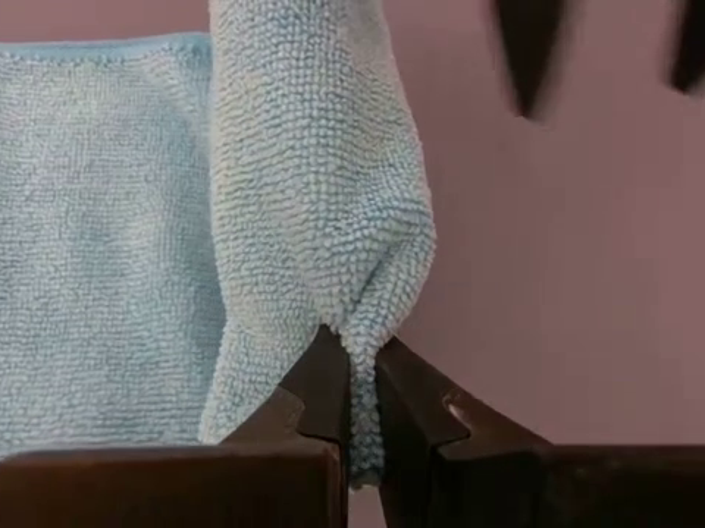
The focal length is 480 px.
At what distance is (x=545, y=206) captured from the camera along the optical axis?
18.2cm

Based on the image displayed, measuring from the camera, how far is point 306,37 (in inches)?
4.20

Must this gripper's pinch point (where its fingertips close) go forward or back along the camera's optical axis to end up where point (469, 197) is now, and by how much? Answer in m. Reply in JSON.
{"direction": "forward", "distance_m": 0.065}

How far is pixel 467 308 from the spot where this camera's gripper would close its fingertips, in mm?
64

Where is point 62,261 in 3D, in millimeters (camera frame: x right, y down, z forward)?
(-85, -1, 132)

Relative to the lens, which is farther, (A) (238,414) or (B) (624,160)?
(B) (624,160)

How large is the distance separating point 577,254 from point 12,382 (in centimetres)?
18.5

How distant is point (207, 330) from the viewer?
13.2 cm

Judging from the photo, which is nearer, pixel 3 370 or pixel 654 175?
pixel 3 370

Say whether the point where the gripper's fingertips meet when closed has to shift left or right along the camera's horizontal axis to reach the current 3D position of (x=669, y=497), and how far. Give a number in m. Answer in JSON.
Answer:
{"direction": "right", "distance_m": 0.024}

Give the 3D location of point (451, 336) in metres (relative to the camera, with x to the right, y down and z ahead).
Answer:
(0.031, 0.024, 0.157)

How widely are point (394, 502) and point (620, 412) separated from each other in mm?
118

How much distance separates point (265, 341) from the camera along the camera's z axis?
0.11 meters

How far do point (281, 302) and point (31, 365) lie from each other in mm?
74

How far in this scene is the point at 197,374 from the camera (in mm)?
127

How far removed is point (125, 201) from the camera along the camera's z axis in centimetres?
14.2

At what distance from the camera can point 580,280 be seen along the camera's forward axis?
17.5 cm

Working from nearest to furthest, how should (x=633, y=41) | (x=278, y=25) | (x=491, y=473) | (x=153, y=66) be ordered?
(x=491, y=473), (x=278, y=25), (x=153, y=66), (x=633, y=41)

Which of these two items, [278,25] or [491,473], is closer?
[491,473]

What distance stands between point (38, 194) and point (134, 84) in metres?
0.05

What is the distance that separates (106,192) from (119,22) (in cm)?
7.0

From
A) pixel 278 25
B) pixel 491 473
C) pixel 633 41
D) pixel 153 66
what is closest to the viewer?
pixel 491 473

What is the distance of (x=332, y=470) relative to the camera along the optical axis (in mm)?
35

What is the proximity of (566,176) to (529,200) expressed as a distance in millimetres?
20

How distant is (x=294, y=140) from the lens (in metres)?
0.10

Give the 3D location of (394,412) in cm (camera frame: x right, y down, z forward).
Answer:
(0.6, 2.3, 7.5)

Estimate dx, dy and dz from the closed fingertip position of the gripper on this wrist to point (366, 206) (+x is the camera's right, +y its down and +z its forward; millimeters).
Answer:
(2, -33, -5)
